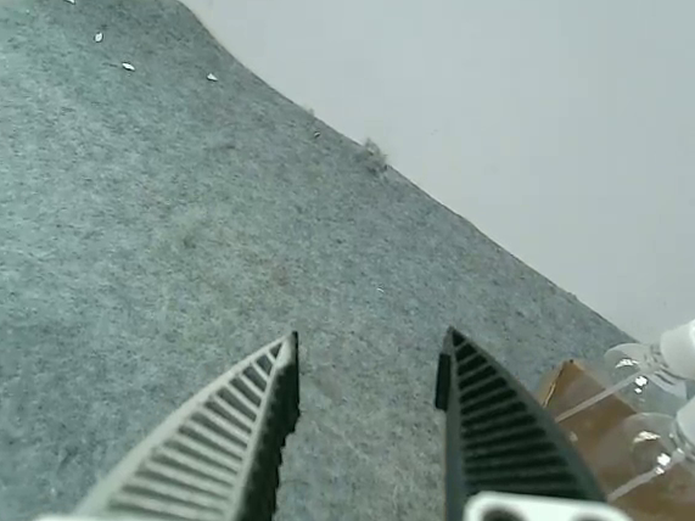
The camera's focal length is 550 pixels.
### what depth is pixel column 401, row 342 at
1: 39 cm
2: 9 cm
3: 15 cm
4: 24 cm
1

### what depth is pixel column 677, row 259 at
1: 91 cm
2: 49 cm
2

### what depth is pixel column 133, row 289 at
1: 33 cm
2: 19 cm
1

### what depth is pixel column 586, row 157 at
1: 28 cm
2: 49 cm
2

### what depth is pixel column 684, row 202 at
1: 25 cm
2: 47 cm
2

